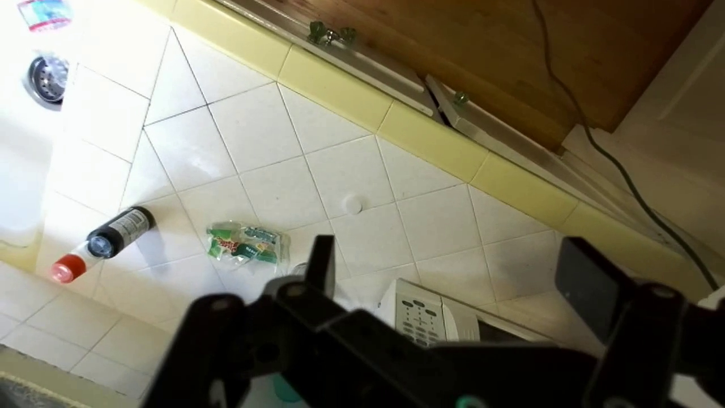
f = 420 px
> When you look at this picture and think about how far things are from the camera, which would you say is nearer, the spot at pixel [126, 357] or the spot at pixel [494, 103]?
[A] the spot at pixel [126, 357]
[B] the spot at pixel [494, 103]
[A]
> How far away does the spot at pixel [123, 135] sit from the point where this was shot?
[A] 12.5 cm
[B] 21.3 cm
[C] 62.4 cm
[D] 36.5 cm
[C]
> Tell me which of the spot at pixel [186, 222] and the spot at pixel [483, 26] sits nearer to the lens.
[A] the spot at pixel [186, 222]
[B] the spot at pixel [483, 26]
[A]
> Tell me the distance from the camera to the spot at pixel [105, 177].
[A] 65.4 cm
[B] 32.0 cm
[A]
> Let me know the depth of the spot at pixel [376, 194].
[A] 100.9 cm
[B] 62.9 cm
[B]
